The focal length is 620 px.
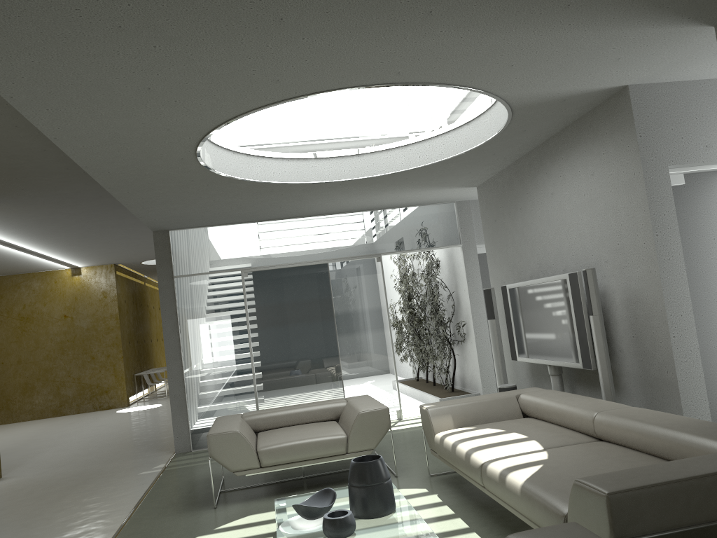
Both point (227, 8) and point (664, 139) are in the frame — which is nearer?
point (227, 8)

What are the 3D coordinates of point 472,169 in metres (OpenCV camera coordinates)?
(1.19, -1.03, 6.46)

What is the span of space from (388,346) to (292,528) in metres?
4.49

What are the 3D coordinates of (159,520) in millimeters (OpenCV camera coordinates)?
(-1512, 1906, 4714)

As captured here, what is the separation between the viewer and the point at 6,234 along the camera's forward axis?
9.61 meters

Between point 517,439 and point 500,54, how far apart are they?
235cm

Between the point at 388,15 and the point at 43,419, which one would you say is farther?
the point at 43,419

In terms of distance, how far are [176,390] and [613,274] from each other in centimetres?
516

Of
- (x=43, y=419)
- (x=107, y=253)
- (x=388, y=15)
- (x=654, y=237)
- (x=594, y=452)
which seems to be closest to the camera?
(x=388, y=15)

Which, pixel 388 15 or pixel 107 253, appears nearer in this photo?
pixel 388 15

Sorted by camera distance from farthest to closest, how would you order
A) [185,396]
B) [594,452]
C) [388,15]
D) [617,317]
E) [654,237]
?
1. [185,396]
2. [617,317]
3. [654,237]
4. [594,452]
5. [388,15]

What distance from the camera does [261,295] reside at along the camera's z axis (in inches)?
304

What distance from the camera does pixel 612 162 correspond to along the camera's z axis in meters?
4.64

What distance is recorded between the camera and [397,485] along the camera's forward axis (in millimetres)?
4819

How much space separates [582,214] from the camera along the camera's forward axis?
515 centimetres

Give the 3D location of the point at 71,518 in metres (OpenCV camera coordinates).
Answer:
(-2.35, 2.04, 5.08)

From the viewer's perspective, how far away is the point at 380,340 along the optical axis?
25.9ft

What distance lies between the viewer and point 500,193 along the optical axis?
675 cm

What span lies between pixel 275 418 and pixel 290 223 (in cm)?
296

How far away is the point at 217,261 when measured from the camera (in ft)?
25.3

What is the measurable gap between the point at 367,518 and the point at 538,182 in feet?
12.0

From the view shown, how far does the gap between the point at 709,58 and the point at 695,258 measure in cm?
138

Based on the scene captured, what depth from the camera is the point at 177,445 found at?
7437 mm
